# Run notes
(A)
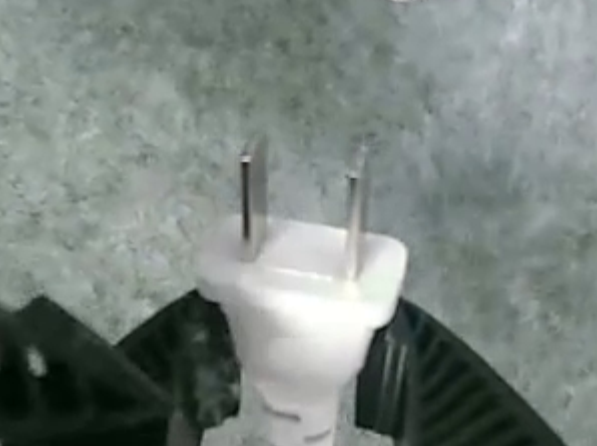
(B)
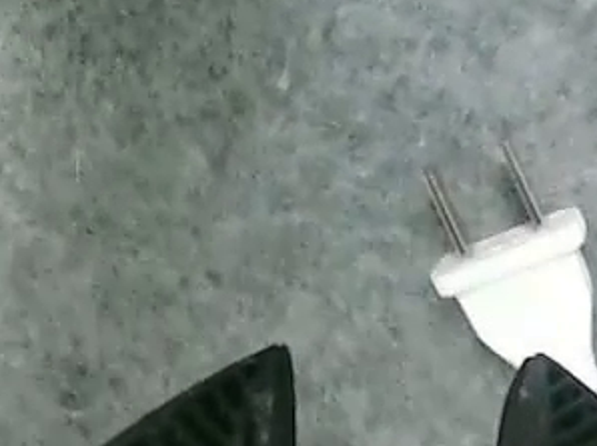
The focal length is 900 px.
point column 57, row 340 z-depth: 17.4 cm
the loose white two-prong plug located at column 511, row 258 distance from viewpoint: 14.2 cm
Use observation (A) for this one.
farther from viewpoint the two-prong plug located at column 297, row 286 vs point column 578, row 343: Point column 578, row 343
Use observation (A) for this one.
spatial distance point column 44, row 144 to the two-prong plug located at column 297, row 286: 9.2 cm
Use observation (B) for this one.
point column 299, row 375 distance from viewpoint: 16.1 cm
